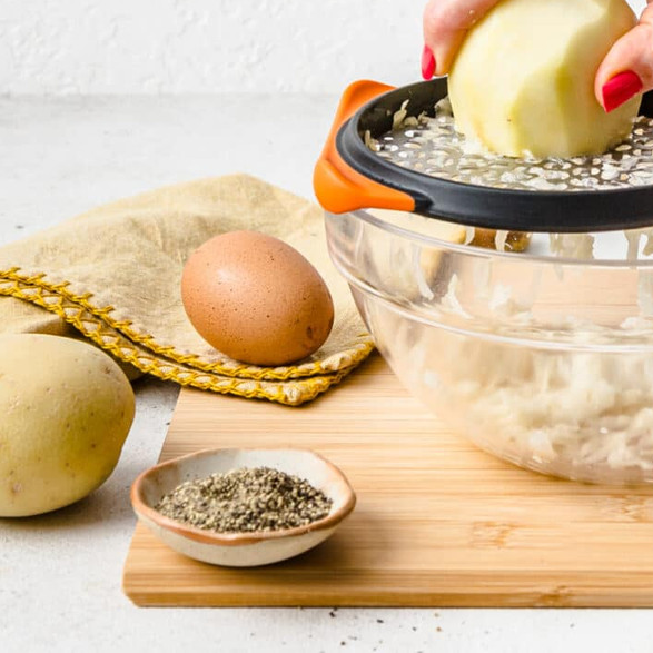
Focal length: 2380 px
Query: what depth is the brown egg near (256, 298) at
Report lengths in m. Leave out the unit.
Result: 0.914
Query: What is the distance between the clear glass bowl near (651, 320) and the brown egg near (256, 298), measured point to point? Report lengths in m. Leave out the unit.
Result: 0.178
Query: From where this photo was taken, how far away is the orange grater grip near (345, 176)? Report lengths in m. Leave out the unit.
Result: 0.812
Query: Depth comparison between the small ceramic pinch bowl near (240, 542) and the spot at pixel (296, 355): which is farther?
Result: spot at pixel (296, 355)
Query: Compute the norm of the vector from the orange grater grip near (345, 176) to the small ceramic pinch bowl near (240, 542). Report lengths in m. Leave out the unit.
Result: 0.128
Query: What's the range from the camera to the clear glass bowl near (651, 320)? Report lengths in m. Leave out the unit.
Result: 0.819
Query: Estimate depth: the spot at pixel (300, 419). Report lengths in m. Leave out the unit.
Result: 0.903
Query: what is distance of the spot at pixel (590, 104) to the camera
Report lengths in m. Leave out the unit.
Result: 0.825
